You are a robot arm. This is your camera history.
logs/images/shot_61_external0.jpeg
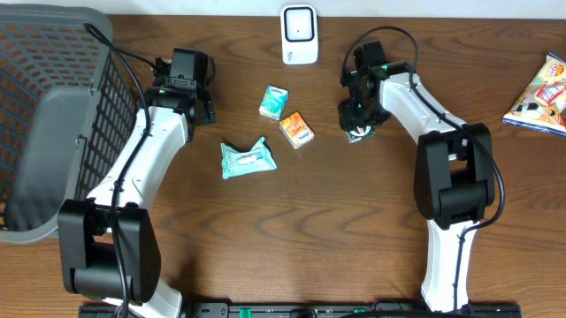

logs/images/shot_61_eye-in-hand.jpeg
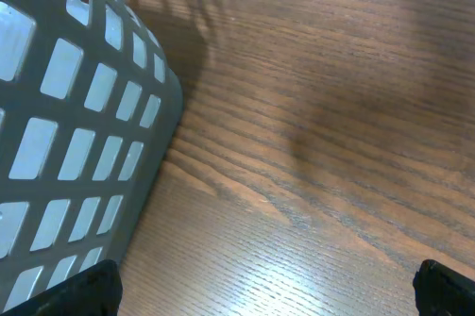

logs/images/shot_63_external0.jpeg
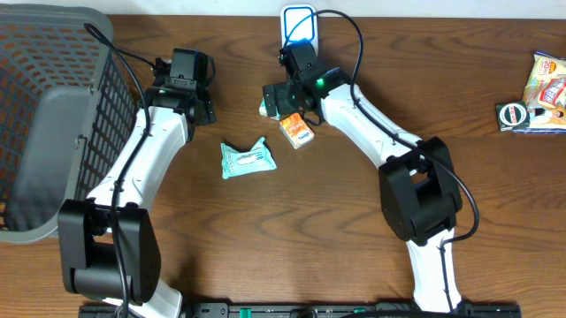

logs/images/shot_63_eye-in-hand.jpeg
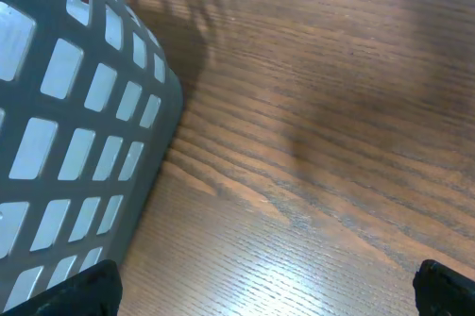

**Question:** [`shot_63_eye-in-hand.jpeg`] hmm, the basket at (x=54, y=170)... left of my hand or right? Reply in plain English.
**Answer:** The basket at (x=54, y=170)? left.

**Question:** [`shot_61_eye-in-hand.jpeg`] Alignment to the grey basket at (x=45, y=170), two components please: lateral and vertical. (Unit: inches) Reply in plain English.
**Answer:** Shift 3.5 inches left and 0.7 inches up.

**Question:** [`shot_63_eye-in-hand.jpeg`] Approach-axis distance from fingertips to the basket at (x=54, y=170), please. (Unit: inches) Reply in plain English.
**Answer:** Around 1.7 inches forward.

